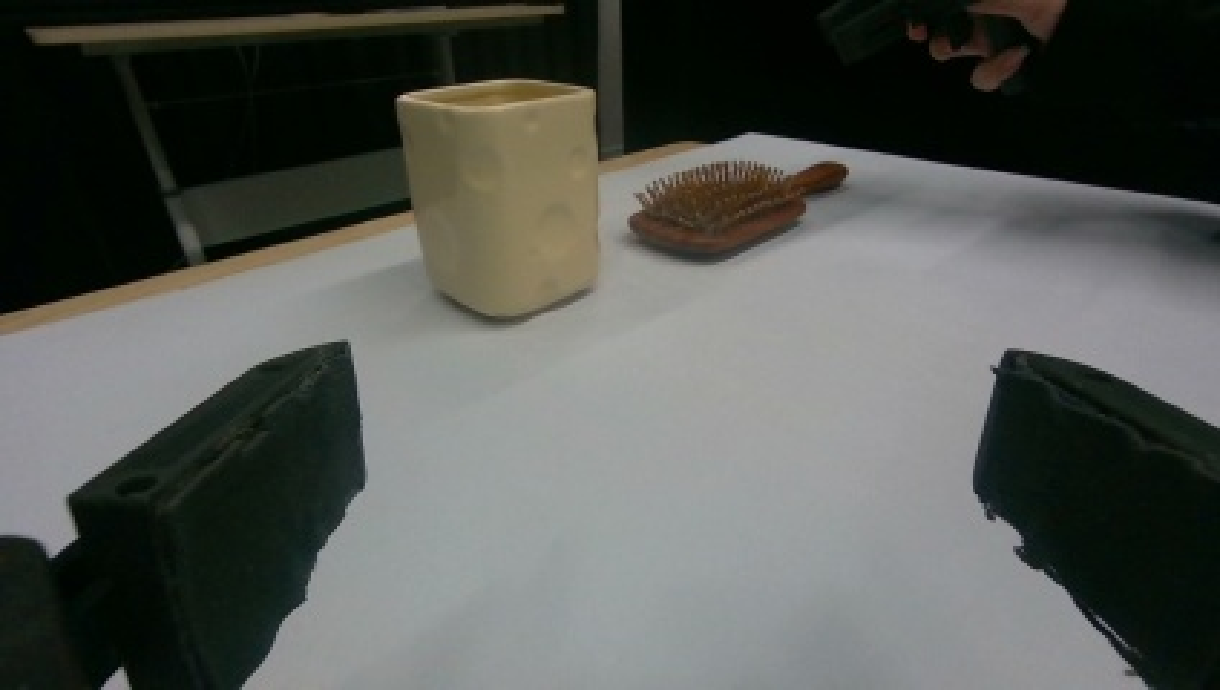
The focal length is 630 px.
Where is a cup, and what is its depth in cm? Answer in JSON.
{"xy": [504, 196], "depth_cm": 29.9}
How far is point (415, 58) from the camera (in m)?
1.76
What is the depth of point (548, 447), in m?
0.25
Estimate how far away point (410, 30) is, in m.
1.36
